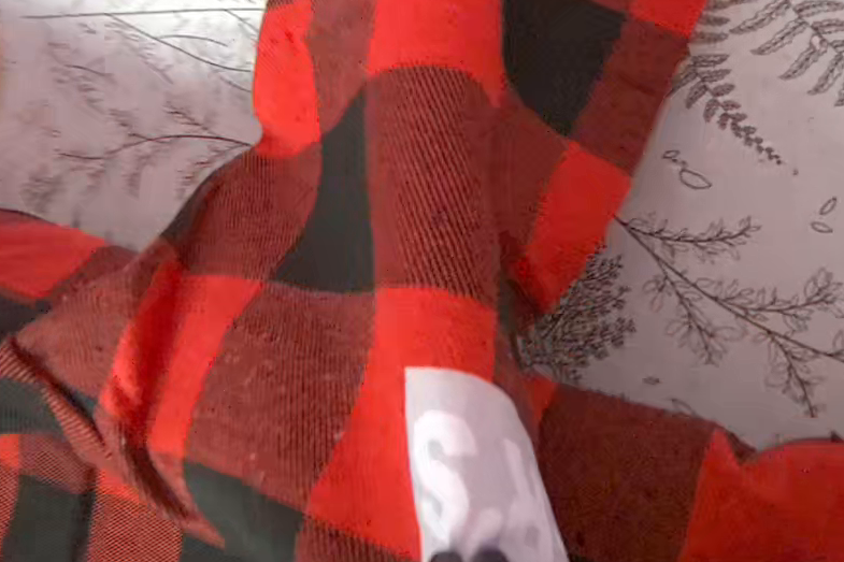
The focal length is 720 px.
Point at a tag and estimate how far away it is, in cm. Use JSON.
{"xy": [486, 521], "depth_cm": 9.0}
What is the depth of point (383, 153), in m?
0.147
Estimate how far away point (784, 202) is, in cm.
19.4
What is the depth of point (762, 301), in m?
0.194
